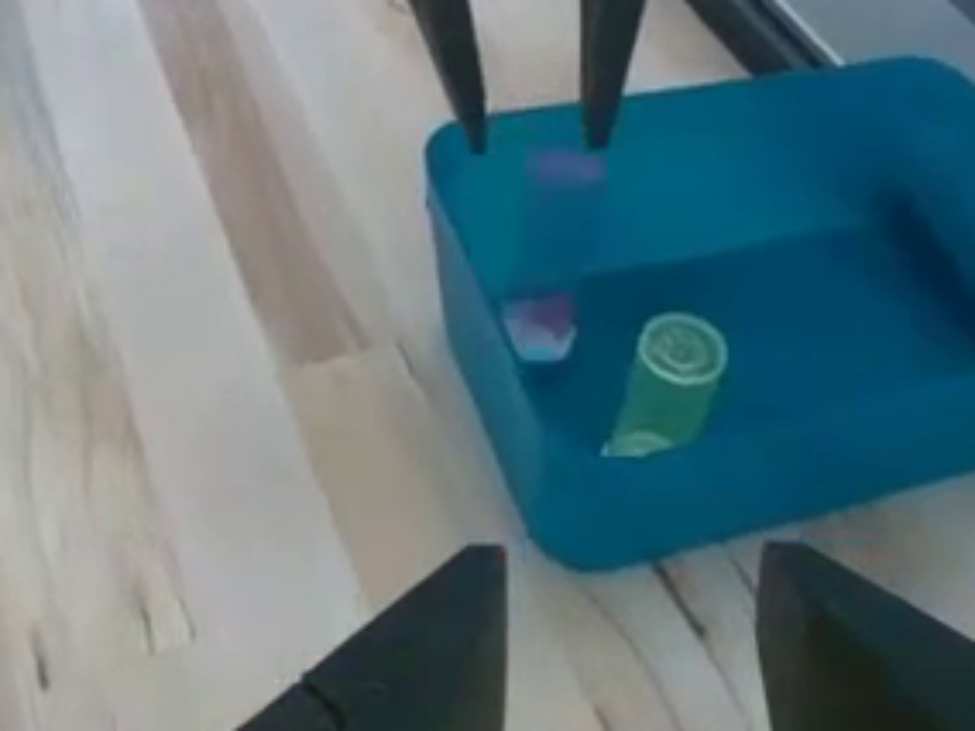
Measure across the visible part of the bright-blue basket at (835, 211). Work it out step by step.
Actual size ≈ 13.4 cm
Edges: (742, 83), (855, 500)
Size in the image = √((855 - 742)² + (500 - 83)²) = 432 px
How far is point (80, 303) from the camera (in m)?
0.350
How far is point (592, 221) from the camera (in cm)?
36.2
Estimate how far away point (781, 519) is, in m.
0.317
